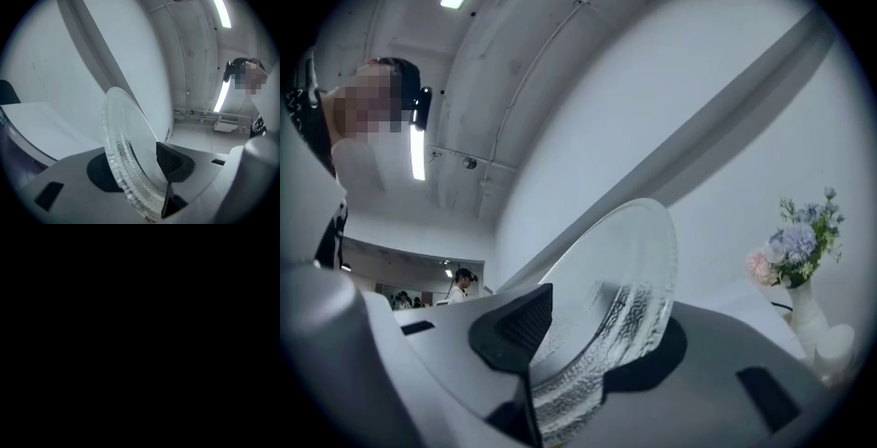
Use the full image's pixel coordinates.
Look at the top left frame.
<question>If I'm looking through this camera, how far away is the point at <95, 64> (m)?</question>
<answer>Roughly 0.426 m from the viewpoint.</answer>
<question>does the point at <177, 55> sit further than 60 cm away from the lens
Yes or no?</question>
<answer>yes</answer>
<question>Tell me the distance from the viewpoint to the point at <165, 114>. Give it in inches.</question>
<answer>62.4 in from the camera.</answer>
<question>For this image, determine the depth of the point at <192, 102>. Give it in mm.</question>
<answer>Looks like 2072 mm.</answer>
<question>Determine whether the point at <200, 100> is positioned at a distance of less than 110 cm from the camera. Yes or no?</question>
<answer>no</answer>
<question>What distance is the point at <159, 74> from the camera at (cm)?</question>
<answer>108.3 cm, roughly.</answer>
